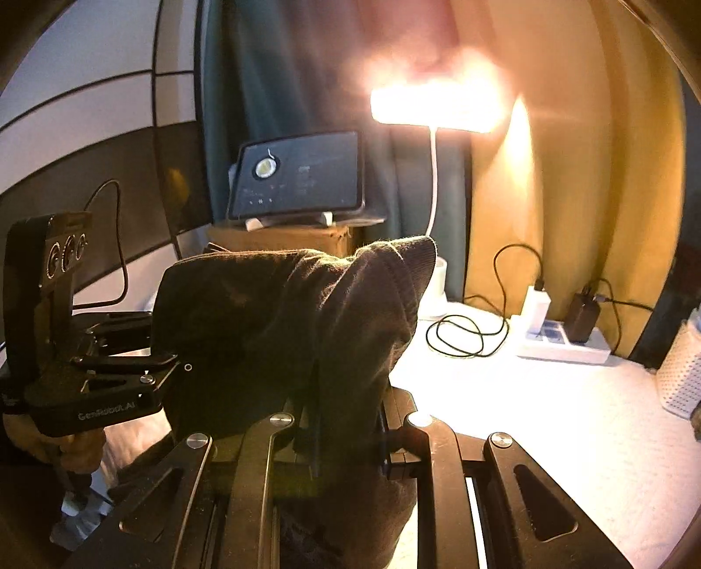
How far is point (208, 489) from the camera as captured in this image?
5.4cm

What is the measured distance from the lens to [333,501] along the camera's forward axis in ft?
0.27

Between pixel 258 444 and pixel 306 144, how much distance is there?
1.612 feet

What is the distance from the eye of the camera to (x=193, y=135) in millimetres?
419

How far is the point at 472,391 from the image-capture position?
295 mm

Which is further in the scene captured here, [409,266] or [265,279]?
[265,279]

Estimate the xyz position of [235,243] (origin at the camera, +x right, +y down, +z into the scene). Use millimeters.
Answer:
(-199, -102, 444)

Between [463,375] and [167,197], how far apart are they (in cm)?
58.7

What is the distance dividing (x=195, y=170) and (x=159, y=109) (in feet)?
0.54

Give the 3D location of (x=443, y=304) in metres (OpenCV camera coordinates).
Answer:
(0.160, 0.006, 0.438)

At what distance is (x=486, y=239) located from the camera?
37.2 cm

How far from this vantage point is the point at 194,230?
1.622ft

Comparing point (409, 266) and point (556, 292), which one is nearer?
point (409, 266)

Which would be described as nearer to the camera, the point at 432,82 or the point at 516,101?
the point at 516,101

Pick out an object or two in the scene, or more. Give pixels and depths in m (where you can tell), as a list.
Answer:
- coiled black cable [464, 337]
- white power strip [565, 345]: 0.303 m

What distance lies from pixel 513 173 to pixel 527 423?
31.1 centimetres

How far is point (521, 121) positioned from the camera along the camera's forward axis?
0.727ft

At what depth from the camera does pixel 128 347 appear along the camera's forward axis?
14.5cm
